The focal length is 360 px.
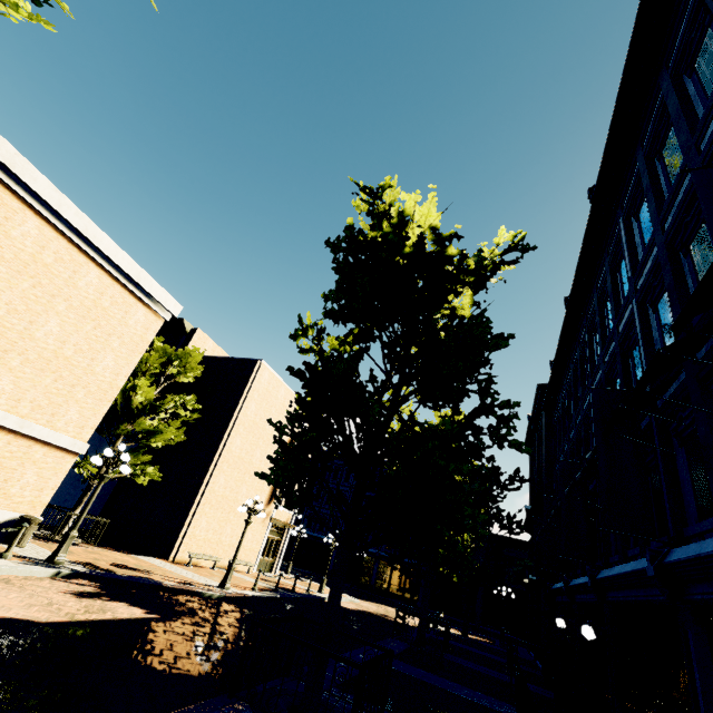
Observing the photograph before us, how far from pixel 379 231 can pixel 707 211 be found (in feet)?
21.3

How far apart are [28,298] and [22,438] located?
4659 mm

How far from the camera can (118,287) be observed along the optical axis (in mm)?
14477

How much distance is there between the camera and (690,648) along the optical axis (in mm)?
5422

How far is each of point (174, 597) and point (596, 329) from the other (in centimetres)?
1704

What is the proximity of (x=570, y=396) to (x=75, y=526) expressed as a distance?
20.5 meters

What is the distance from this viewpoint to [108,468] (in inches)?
468

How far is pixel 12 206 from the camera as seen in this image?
37.1ft

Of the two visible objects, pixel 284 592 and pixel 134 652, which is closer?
pixel 134 652

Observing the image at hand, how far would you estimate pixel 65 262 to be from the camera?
12.7 metres

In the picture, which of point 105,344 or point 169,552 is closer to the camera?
point 105,344

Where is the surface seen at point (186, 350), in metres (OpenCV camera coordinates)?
(-9.25, -0.33, 19.41)

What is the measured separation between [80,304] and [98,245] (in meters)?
2.33

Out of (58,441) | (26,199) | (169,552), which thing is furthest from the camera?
(169,552)

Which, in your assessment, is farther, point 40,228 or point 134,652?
point 40,228

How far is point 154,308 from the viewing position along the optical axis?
52.0 ft

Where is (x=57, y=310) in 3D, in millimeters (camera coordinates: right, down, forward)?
(-10534, -1628, 12555)

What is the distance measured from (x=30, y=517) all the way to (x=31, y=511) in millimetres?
729

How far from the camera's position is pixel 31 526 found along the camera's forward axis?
11539mm

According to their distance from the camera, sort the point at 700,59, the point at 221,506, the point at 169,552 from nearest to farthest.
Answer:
the point at 700,59 < the point at 169,552 < the point at 221,506

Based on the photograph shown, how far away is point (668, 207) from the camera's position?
273 inches

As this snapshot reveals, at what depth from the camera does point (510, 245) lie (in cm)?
935

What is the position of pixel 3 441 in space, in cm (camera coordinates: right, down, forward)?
(-1127, 272, 1139)
